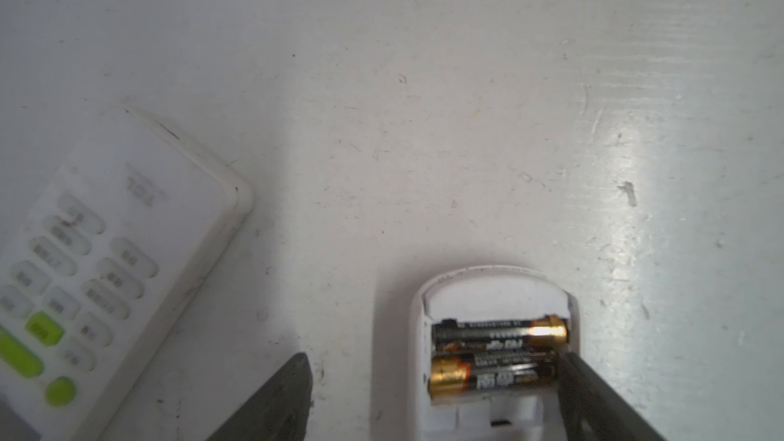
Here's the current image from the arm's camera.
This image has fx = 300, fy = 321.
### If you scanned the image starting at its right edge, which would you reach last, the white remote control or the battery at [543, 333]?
the white remote control

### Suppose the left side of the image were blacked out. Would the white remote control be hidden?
yes

